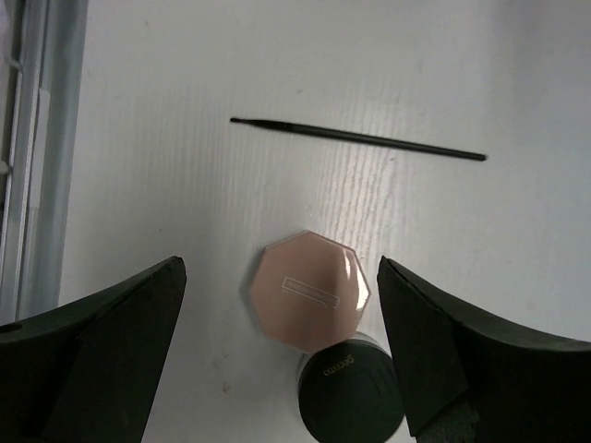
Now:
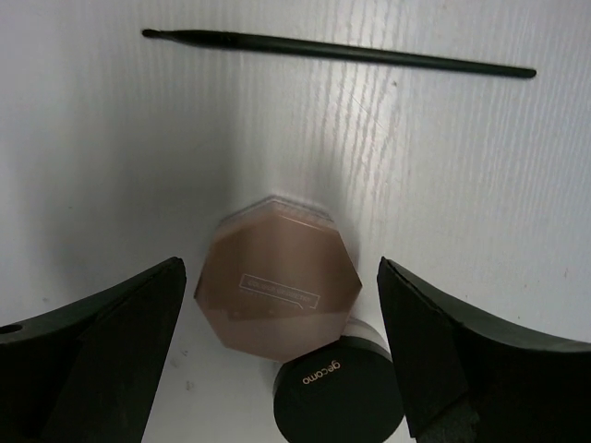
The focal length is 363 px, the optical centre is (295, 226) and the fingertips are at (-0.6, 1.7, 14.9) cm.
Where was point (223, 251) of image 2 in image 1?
[271, 260]
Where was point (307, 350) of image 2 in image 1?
[329, 343]
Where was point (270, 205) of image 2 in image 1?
[305, 234]
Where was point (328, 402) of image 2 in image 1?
[343, 394]
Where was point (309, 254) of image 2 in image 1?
[333, 265]
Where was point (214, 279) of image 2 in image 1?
[263, 281]
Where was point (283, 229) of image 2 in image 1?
[315, 245]
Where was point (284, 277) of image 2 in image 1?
[314, 281]
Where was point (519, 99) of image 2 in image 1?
[477, 174]
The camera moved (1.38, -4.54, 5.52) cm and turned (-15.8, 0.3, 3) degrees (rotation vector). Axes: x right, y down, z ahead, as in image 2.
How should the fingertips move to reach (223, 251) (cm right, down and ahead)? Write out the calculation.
In image 1: (271, 260)
Lens distortion: small
With the camera's turn undone = (271, 260) rotated by (15.8, -0.3, -3) degrees = (268, 160)
Parallax in y = 160 − 251 = -91 px
Pixels from centre = 160 − 226 = -66 px
Depth = (focal length × move down − pixels from centre × move ahead) / parallax = (363 × (-4.54) − (-66) × 5.52) / (-91) = (-1648.02 − (-364.32)) / (-91) = -1283.7 / (-91) = 14.1 cm
Right of the camera = (x − centre x) × depth / focal length = (223 − 295) × 14.1 / 363 = -2.8 cm
Down from the camera = (y − centre y) × depth / focal length = (251 − 226) × 14.1 / 363 = 1.0 cm
From the fingertips = (right, down, depth) − fingertips = (-2.8, 1.0, 14.1) − (-0.6, 1.7, 14.9) = (-2.2, -0.7, -0.8) cm
Between the fingers? maybe
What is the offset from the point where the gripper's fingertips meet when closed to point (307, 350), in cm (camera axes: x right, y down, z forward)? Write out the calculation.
In image 1: (329, 343)
Lens distortion: small
With the camera's turn undone = (329, 343) rotated by (15.8, -0.3, -3) degrees = (329, 237)
Parallax in y = 237 − 350 = -113 px
Pixels from centre = 237 − 226 = 11 px
Depth = (focal length × move down − pixels from centre × move ahead) / parallax = (363 × (-4.54) − 11 × 5.52) / (-113) = (-1648.02 − 60.72) / (-113) = -1708.74 / (-113) = 15.1 cm
Right of the camera = (x − centre x) × depth / focal length = (307 − 295) × 15.1 / 363 = 0.5 cm
Down from the camera = (y − centre y) × depth / focal length = (350 − 226) × 15.1 / 363 = 5.2 cm
From the fingertips = (right, down, depth) − fingertips = (0.5, 5.2, 15.1) − (-0.6, 1.7, 14.9) = (1.1, 3.5, 0.2) cm
Between the fingers? no
